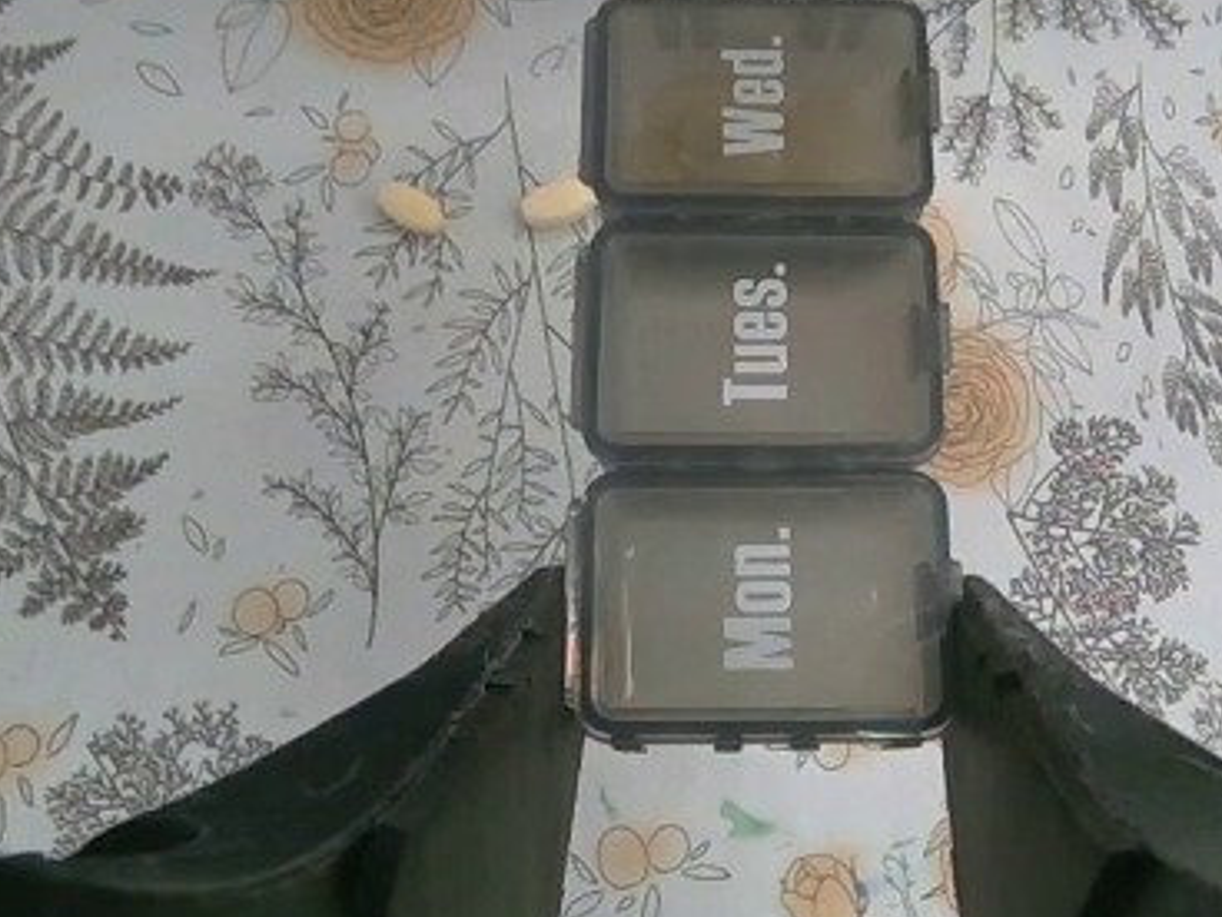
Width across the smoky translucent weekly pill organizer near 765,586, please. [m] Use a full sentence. The smoky translucent weekly pill organizer near 765,586 is roughly 0.039 meters across.
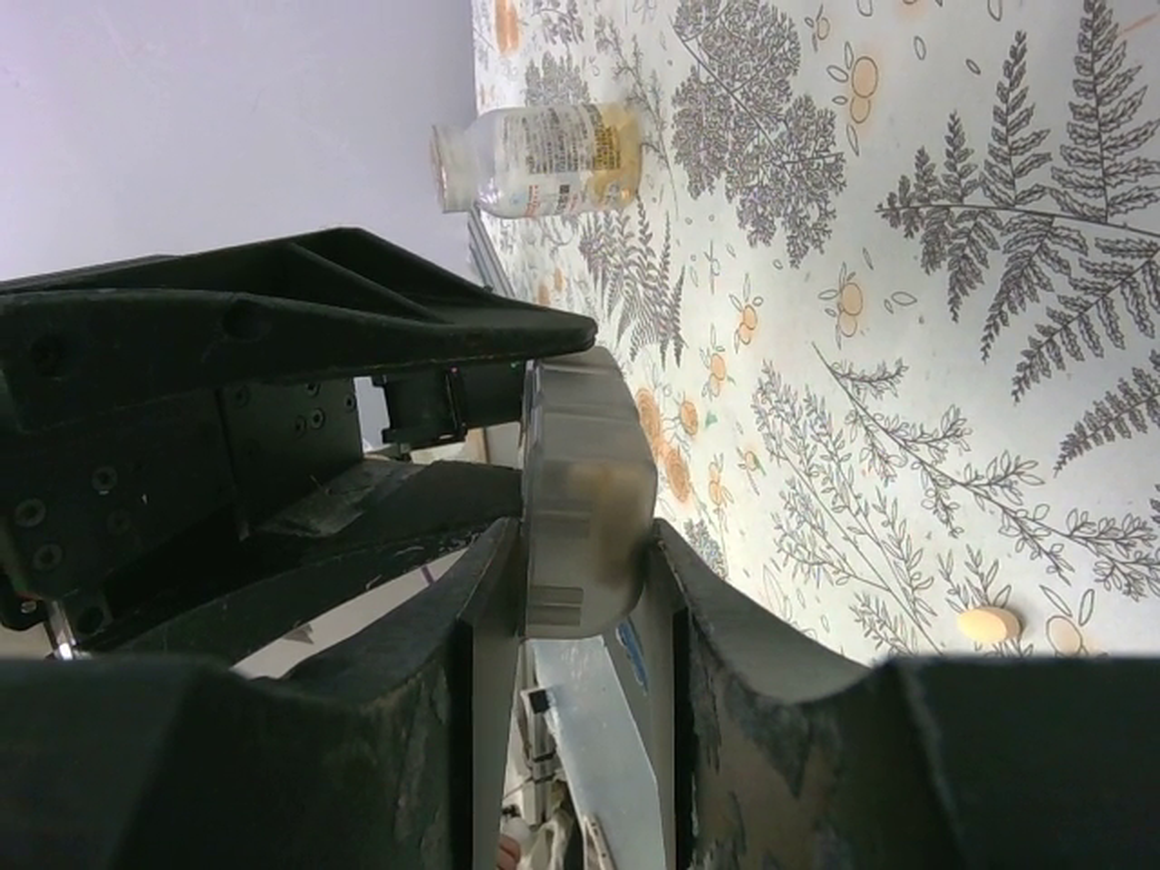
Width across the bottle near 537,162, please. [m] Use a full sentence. The bottle near 537,162 is roughly 0.049 meters across.
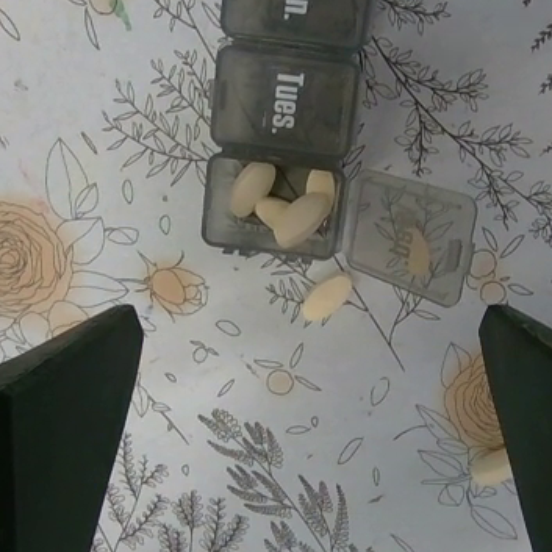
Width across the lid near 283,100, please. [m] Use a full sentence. The lid near 283,100 is roughly 0.038 meters across.
